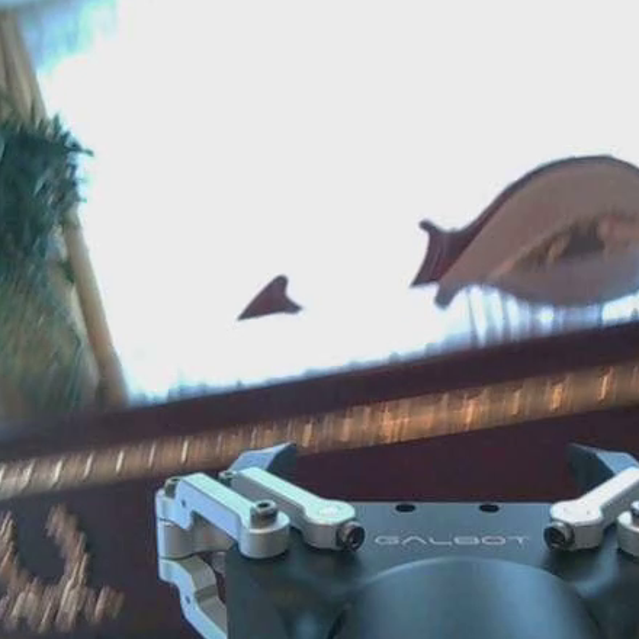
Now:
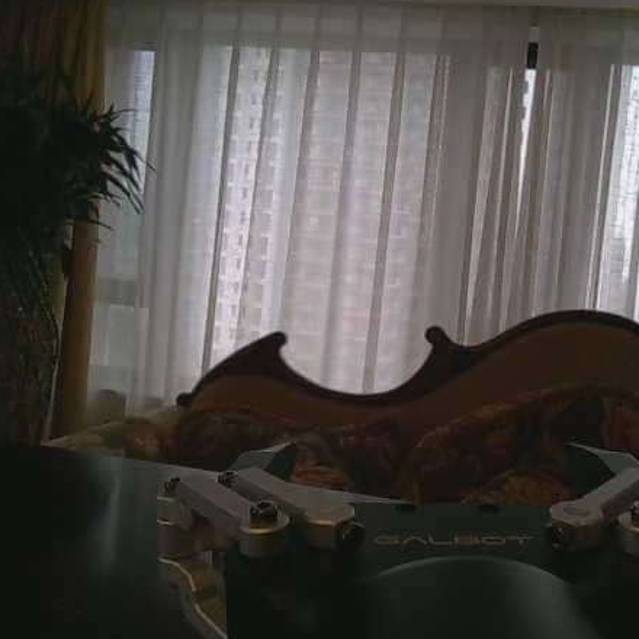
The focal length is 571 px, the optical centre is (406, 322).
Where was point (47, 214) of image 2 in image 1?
[31, 228]
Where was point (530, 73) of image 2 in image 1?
out of view
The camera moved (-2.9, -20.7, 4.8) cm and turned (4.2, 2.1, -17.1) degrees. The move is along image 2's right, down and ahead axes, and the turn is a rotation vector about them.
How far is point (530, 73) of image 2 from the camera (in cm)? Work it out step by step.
In image 1: out of view, so can't triangulate
Depth by eye ~ 247.0 cm
